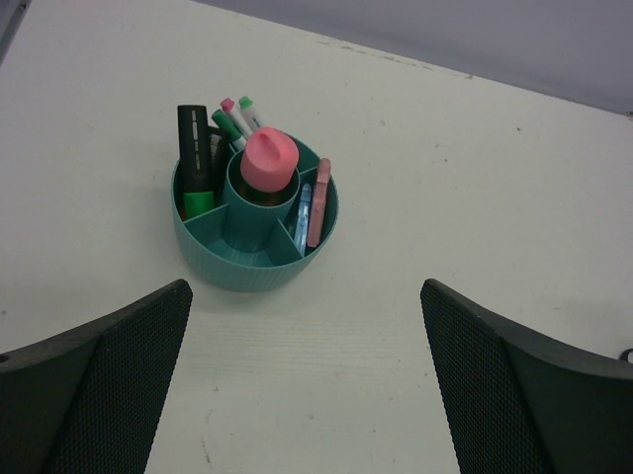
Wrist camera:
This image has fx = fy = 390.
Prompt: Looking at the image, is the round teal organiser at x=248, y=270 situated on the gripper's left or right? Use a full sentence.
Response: Compared with the jaws, the round teal organiser at x=248, y=270 is off to the left.

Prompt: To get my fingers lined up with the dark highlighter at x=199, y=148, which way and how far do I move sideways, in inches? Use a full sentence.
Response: The sideways correction needed to align the end effector with the dark highlighter at x=199, y=148 is 3.7 in to the left.

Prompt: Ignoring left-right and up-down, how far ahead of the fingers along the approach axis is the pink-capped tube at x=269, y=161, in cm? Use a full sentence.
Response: The axial distance from the jaws to the pink-capped tube at x=269, y=161 is 15.5 cm.

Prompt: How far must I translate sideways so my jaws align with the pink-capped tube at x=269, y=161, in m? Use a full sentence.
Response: The left/right displacement of the pink-capped tube at x=269, y=161 relative to the tool tip is 0.030 m to the left.

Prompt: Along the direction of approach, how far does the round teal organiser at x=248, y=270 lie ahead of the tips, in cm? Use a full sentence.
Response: Along the tool axis, the round teal organiser at x=248, y=270 sits beyond the tool tip by 10.8 cm.

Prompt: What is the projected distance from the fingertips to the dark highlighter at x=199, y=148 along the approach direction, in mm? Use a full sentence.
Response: The along-axis distance from the fingertips to the dark highlighter at x=199, y=148 works out to 195 mm.

